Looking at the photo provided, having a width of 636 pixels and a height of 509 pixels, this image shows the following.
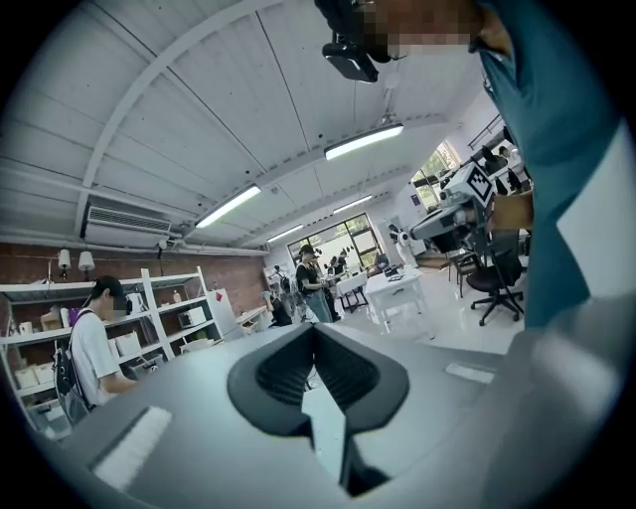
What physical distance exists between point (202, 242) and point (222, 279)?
3.688ft

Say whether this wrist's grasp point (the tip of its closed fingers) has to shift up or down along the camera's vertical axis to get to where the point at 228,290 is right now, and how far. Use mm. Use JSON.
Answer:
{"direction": "down", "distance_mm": 988}

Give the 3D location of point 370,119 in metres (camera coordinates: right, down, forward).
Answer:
(0.812, -1.985, 1.730)

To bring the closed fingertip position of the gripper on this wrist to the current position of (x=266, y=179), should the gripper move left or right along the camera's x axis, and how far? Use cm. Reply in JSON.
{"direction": "left", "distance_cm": 77.2}

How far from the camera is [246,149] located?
5.202ft

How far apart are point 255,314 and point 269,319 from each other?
19.15 inches

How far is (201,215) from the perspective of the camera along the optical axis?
2351 mm

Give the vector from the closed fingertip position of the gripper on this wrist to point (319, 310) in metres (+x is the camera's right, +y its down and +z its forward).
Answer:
(0.047, 0.794, 1.985)

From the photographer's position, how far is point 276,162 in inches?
80.35

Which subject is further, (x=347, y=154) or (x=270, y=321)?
(x=270, y=321)

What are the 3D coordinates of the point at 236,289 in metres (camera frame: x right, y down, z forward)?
(-2.314, 1.086, 3.996)

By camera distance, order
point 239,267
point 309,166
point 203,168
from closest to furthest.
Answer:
point 203,168
point 309,166
point 239,267

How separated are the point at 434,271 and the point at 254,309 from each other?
16.781 ft

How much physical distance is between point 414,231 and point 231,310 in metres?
3.41

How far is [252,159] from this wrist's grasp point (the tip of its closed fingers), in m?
2.32

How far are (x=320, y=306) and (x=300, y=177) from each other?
7.725ft

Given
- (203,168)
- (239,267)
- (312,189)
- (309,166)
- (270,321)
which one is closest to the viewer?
(203,168)

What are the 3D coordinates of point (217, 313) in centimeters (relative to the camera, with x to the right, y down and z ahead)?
(-182.4, 113.5, 237.5)

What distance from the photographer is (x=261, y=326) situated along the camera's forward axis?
3476mm

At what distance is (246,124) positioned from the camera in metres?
1.25

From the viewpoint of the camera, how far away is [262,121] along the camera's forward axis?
4.283 ft

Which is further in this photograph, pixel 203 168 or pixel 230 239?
pixel 230 239

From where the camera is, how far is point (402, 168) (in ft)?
12.50

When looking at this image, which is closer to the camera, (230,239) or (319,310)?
(319,310)

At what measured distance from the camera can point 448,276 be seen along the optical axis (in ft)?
8.59

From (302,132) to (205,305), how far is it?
317.5 centimetres

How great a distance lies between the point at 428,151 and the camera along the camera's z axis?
10.152 feet
